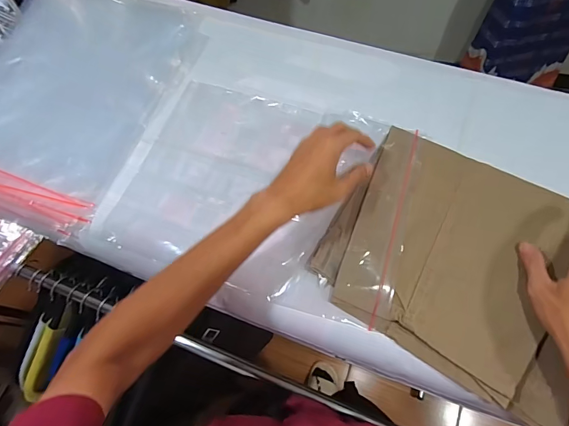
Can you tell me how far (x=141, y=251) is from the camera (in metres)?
0.551

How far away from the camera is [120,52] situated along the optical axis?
66.1 cm

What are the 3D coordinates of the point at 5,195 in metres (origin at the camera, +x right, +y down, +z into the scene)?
(-0.396, -0.026, 0.562)

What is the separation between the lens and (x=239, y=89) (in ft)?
2.004

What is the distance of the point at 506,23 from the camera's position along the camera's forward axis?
3.881ft

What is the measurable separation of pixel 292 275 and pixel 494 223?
26.8cm

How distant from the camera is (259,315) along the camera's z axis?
496 mm

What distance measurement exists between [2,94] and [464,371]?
78.4 centimetres

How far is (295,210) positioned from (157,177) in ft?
0.829

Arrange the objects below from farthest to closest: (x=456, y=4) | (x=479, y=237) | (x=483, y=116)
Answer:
1. (x=456, y=4)
2. (x=483, y=116)
3. (x=479, y=237)

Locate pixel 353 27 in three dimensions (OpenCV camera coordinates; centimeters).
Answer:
(30.6, -82.1, 162.5)

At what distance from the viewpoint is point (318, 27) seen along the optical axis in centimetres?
164.9

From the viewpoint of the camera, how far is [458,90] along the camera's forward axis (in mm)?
542

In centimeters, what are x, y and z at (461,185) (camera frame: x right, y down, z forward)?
(23.6, -3.7, 48.9)

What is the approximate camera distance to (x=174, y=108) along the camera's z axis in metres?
0.611

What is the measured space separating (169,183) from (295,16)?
1.358 metres

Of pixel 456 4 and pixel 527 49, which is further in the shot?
pixel 456 4

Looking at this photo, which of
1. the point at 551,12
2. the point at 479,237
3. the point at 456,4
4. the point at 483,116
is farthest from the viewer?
the point at 456,4

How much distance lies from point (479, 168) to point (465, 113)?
0.099 meters

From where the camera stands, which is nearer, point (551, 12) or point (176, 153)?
point (176, 153)

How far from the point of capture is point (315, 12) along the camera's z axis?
5.275 ft

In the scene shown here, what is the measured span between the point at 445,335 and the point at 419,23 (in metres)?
1.516

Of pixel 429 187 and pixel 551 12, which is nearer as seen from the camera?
pixel 429 187
